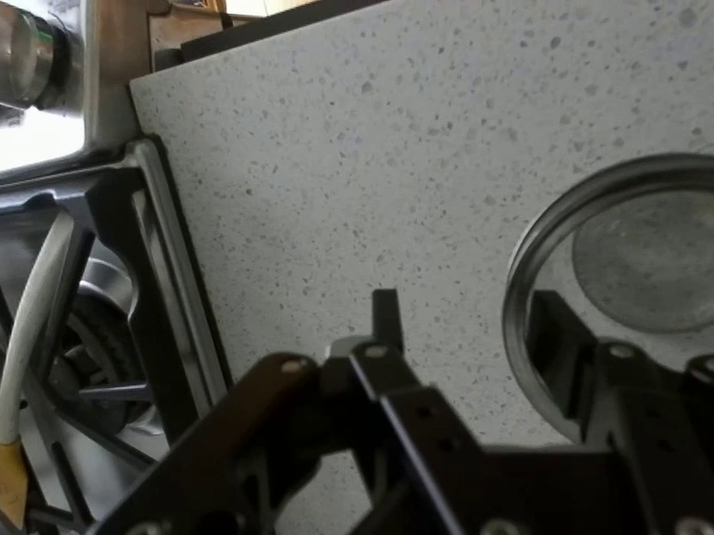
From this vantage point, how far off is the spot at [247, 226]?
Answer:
29.7cm.
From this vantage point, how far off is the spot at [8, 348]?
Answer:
37.6cm.
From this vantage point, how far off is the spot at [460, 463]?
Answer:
8.3cm.
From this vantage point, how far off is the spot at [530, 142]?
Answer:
21.4cm.
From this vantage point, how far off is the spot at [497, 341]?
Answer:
24.9cm.
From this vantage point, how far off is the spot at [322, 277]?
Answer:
28.4cm.
